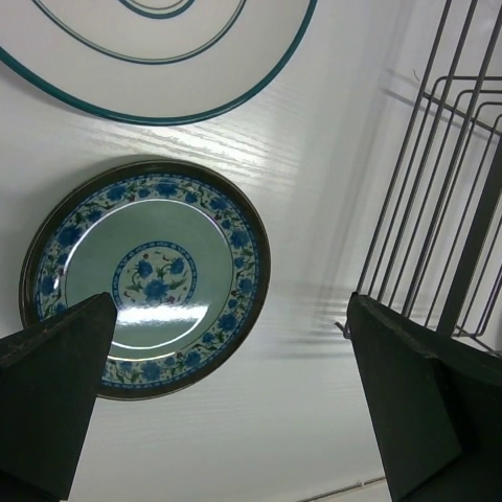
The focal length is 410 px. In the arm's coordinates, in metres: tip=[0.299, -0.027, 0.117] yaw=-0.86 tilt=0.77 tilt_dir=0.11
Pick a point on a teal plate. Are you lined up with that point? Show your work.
Teal plate: at (165, 235)
Where the gripper would land if lowered straight down: (145, 241)
Offset right in the picture ~ 0.013 m
Offset up in the picture ~ 0.001 m
Picture right, in the arm's axes = (cos(yaw), sin(yaw)) = (cos(-0.86), sin(-0.86)) = (0.652, -0.758)
Picture up, in the arm's axes = (-sin(yaw), cos(yaw)) = (0.758, 0.652)
Move = offset right * picture right + offset up * picture up = 0.013 * (0.652, -0.758) + 0.001 * (0.758, 0.652) = (0.009, -0.009) m
Goal = tip + move = (0.299, -0.027) + (0.009, -0.009) = (0.308, -0.036) m
Distance to move = sqrt(0.009**2 + (-0.009)**2) = 0.013 m
Lined up (within 0.02 m)? 0.013 < 0.02, so yes
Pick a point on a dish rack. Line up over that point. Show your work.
Dish rack: at (470, 264)
Where the gripper would land if lowered straight down: (145, 241)
Offset right in the picture ~ 0.153 m
Offset up in the picture ~ -0.011 m
Picture right, in the arm's axes = (cos(yaw), sin(yaw)) = (cos(-0.86), sin(-0.86)) = (0.652, -0.758)
Picture up, in the arm's axes = (-sin(yaw), cos(yaw)) = (0.758, 0.652)
Move = offset right * picture right + offset up * picture up = 0.153 * (0.652, -0.758) + (-0.011) * (0.758, 0.652) = (0.091, -0.123) m
Goal = tip + move = (0.299, -0.027) + (0.091, -0.123) = (0.390, -0.150) m
Distance to move = sqrt(0.091**2 + (-0.123)**2) = 0.153 m
Lined up to begin with (within 0.02 m)? 0.153 >= 0.02, so no
